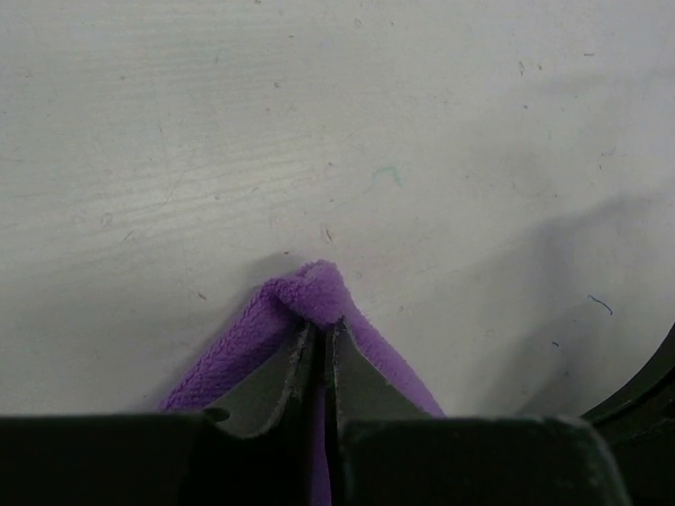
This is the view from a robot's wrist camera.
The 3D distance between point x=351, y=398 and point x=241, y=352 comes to 65 mm.
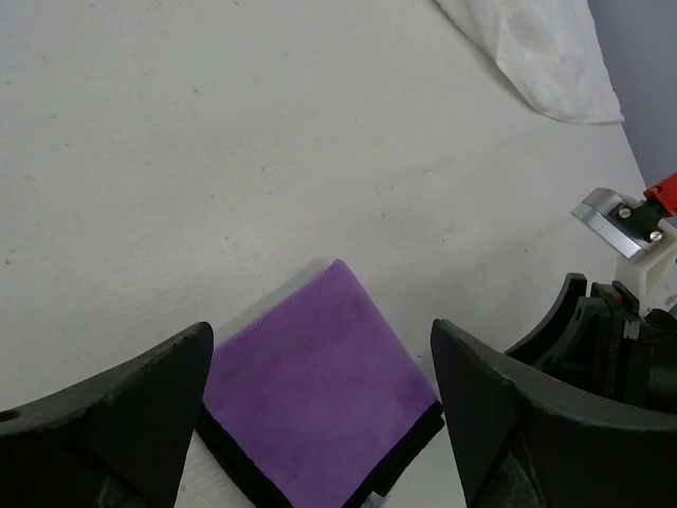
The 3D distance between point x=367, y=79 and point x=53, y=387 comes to 327 mm.
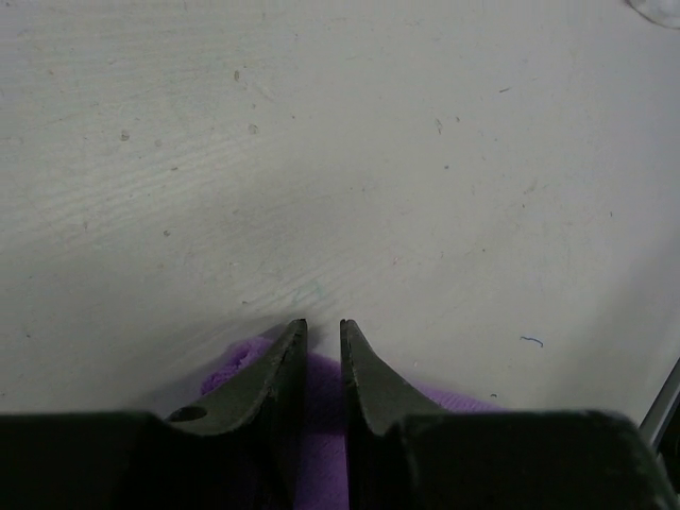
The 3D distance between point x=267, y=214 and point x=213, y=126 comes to 34 mm.
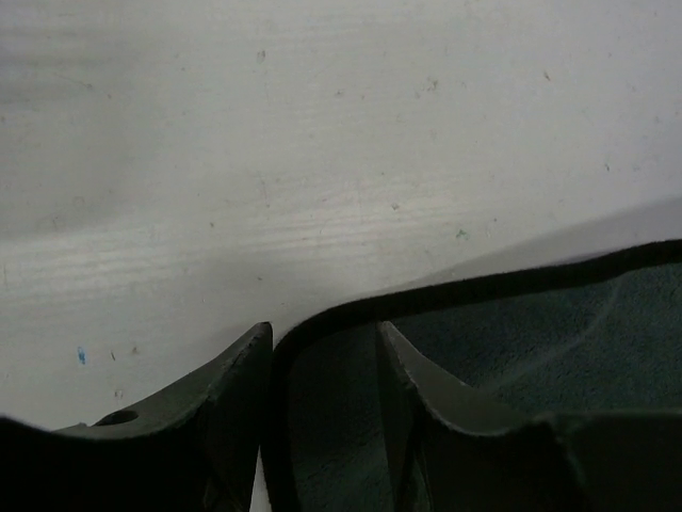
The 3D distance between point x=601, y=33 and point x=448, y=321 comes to 163 mm.
